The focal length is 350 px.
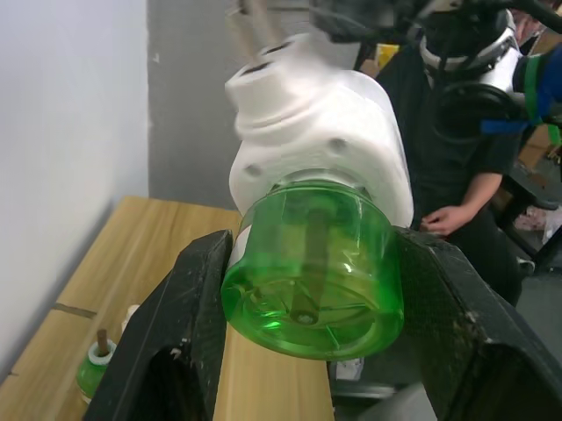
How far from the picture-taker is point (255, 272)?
7.6 centimetres

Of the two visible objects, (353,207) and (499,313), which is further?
(353,207)

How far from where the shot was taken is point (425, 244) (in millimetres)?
78

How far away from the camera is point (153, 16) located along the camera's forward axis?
22.18 inches

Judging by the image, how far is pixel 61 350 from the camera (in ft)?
1.080

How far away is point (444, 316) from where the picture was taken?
0.066 meters

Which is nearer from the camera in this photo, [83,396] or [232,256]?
[232,256]

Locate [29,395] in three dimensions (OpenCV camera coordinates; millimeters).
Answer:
(-216, 159, 293)

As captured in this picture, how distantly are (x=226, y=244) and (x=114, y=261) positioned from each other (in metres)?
0.397

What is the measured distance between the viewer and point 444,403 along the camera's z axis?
0.217 feet

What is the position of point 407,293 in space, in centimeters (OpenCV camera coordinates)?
(3.0, 2.0, 8.2)

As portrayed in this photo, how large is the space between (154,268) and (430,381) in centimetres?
40.8

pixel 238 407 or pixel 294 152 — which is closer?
pixel 294 152

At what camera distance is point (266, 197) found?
0.094 metres

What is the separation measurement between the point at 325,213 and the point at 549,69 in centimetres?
27.0

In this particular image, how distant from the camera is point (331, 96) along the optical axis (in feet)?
0.329

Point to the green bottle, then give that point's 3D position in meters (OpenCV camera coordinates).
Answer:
(309, 282), at (0.006, 0.016, 0.076)

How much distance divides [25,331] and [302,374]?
292 millimetres
